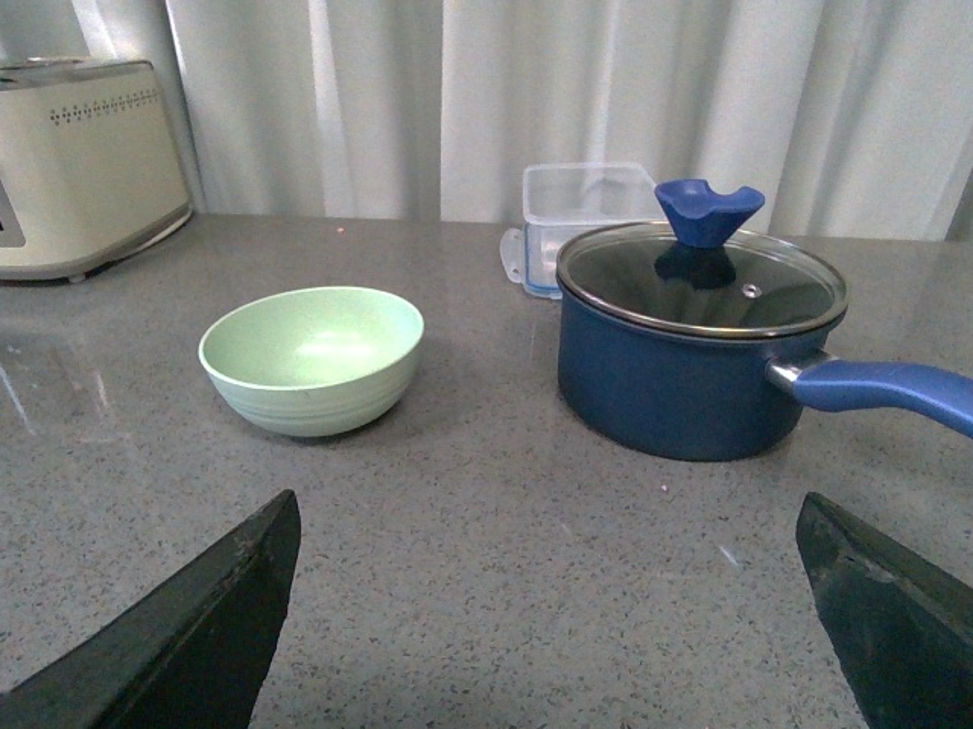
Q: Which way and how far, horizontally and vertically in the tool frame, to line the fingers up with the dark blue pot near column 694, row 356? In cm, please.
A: 9.7 right; 7.8 down
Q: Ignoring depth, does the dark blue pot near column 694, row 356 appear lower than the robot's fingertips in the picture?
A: no
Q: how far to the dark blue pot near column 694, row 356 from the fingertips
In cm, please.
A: 23.3
